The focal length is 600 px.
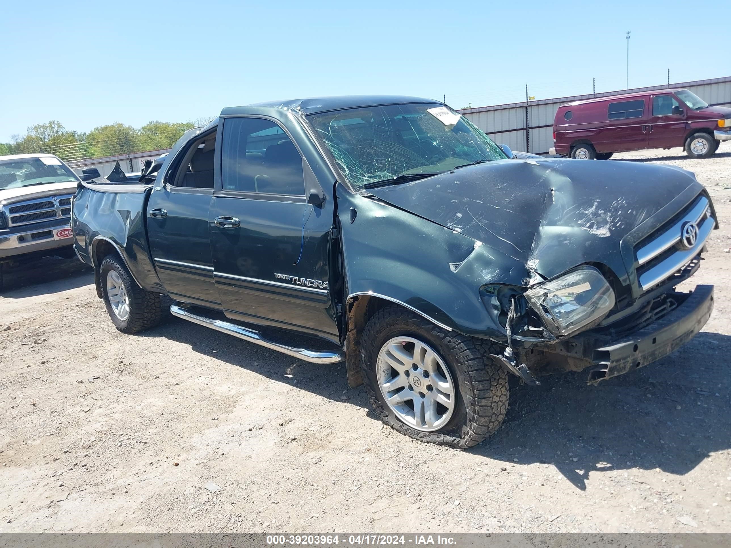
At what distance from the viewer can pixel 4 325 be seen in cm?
711

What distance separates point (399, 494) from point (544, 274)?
133 cm

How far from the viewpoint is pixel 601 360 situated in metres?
2.88

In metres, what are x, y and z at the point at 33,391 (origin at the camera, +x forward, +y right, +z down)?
(5.00, -2.77, 0.98)

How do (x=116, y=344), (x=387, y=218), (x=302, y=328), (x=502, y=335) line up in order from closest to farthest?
(x=502, y=335) → (x=387, y=218) → (x=302, y=328) → (x=116, y=344)

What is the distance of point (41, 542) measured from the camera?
3062 mm

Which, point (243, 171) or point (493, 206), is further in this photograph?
point (243, 171)

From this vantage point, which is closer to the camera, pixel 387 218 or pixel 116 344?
pixel 387 218

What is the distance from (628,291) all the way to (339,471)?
1.81 metres

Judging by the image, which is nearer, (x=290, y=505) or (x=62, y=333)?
(x=290, y=505)

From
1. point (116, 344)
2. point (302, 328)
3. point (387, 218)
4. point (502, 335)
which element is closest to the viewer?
point (502, 335)

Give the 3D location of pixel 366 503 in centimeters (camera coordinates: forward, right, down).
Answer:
(304, 0, 116)

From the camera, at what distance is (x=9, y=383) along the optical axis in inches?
206

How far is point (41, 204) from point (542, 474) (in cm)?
883

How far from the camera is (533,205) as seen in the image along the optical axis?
3.28m

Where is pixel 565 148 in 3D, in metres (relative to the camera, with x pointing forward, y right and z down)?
(18.62, 6.21, -3.90)

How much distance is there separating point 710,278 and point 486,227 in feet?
11.7

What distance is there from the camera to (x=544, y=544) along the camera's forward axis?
2.58 metres

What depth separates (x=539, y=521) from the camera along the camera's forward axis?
2.73 metres

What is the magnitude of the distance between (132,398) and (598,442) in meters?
3.38

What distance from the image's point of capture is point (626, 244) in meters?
2.98

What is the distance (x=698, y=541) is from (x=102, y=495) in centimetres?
301

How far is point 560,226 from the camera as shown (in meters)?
3.12
